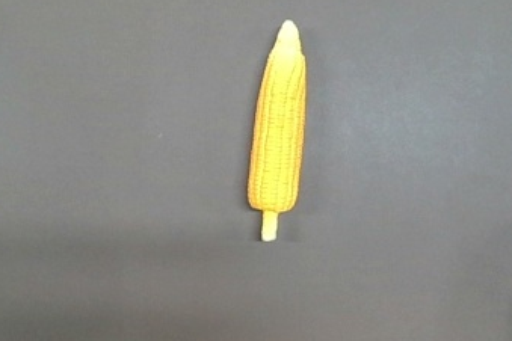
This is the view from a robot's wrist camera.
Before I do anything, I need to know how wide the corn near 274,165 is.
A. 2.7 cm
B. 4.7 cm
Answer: B. 4.7 cm
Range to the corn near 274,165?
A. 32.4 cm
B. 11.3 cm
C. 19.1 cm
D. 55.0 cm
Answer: D. 55.0 cm
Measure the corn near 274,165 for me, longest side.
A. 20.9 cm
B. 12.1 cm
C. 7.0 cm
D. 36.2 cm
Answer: A. 20.9 cm
